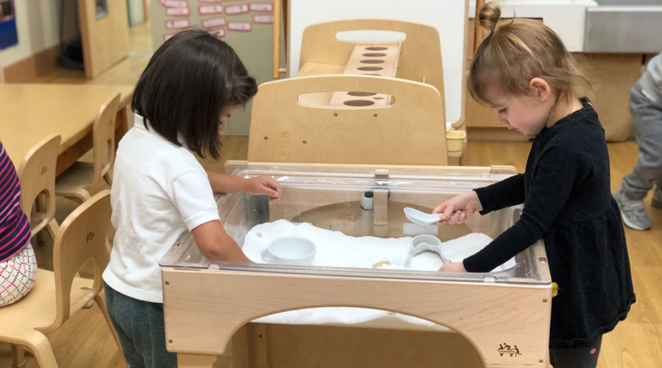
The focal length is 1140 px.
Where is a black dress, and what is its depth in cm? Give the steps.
Pixel: (568, 229)
Endpoints: (552, 125), (588, 346)
Size in the image = √((588 - 552)² + (346 - 125)²) = 224 px
True size ≈ 41.7 cm
Depth = focal length × true size / size in the image = 1140 × 41.7 / 224 = 212.2 cm
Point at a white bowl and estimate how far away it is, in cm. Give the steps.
Pixel: (292, 251)
Endpoints: (267, 249), (315, 252)
Size in the image = √((315 - 267)² + (252 - 249)²) = 48 px
True size ≈ 9.8 cm
Depth = focal length × true size / size in the image = 1140 × 9.8 / 48 = 232.8 cm
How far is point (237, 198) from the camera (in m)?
2.383
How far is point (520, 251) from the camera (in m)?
2.064
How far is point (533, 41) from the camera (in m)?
2.071
